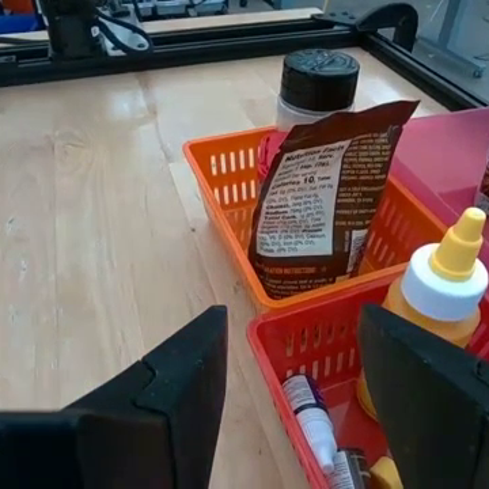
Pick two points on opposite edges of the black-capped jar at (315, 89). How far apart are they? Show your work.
Real size ≈ 4.4 cm
Endpoints: (279, 89), (355, 89)
Size in the image = 355 - 279 = 76 px
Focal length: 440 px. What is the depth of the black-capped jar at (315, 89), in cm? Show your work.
Distance from the camera = focal length × real size / size in the image = 440 × 4.4 / 76 = 25.5 cm
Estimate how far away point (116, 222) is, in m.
0.32
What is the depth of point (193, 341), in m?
0.08
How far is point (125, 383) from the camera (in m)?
0.07
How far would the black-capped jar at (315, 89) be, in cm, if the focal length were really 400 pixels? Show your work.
Distance from the camera = focal length × real size / size in the image = 400 × 4.4 / 76 = 23.2 cm
